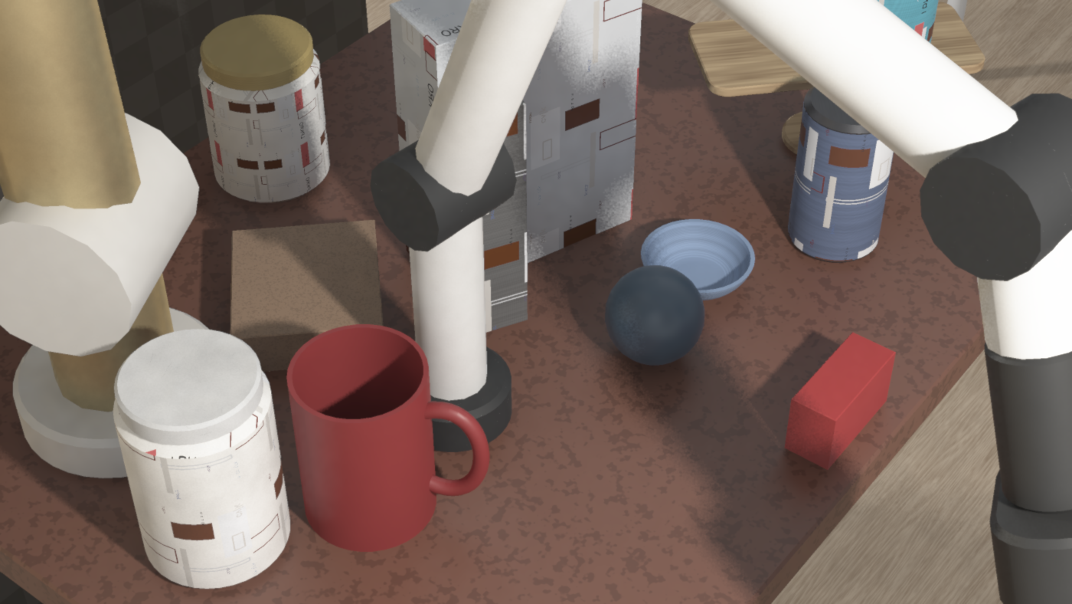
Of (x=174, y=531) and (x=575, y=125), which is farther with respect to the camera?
(x=575, y=125)

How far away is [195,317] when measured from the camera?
1177 mm

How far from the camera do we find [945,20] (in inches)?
50.96

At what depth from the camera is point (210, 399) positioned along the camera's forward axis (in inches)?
36.39

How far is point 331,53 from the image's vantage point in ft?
5.67

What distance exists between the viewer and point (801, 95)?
137.6cm

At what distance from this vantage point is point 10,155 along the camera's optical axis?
933mm

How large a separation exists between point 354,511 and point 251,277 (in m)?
0.23

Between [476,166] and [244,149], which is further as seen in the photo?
[244,149]

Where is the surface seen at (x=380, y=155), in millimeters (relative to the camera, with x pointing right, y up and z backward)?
(-121, 114, -1316)

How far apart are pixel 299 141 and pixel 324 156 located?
40 millimetres

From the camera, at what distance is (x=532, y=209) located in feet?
3.90

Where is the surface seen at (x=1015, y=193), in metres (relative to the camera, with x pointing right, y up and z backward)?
(0.191, 0.043, -0.672)

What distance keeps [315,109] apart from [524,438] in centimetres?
31.4

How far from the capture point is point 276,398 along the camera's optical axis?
1.12 m

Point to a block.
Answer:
[839, 400]

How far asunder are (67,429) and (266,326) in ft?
0.48

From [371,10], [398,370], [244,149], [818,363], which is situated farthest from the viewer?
[371,10]

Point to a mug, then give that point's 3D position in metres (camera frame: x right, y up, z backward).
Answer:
[376, 457], at (-0.091, -0.089, -0.968)
